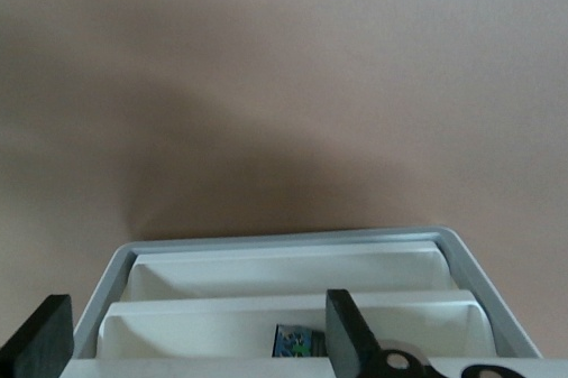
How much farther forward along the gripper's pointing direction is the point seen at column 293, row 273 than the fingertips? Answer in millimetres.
181 millimeters
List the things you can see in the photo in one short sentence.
I can see a white and grey container with compartments, a small dark item with a blue and green pattern, black gripper parts and a plain brownish surface.
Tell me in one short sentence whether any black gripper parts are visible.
Yes, black gripper parts are visible at the bottom of the photo.
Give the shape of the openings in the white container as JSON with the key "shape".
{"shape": "rectangular with rounded corners"}
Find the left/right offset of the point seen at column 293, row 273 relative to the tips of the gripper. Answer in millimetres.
right 62 millimeters
